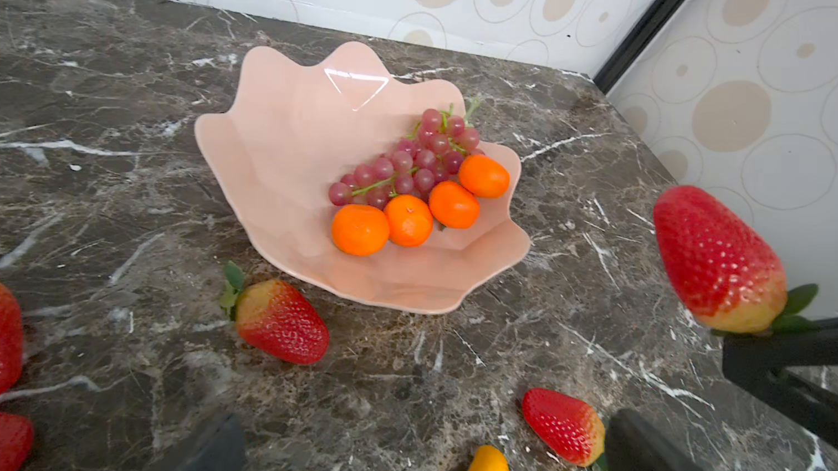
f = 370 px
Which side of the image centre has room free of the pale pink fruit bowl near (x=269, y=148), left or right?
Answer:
Right
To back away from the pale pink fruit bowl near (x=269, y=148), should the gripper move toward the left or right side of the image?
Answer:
Right
